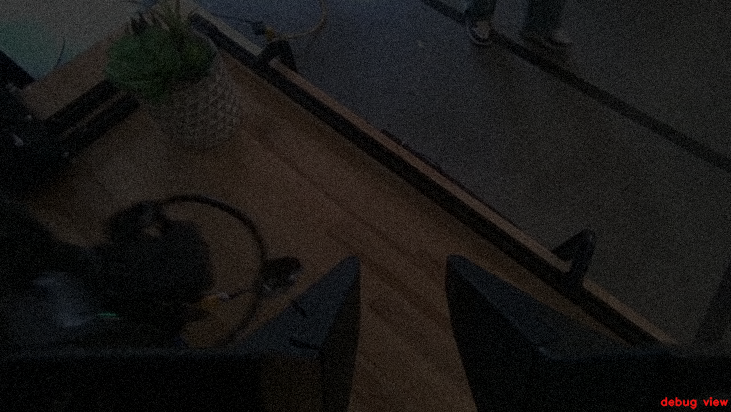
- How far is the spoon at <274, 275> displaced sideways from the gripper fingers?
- Best guess: 11.9 centimeters to the left.
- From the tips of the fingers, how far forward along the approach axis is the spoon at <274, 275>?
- Roughly 26.2 centimeters ahead of the tips.
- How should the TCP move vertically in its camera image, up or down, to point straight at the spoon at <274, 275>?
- Down, as the camera sees it.
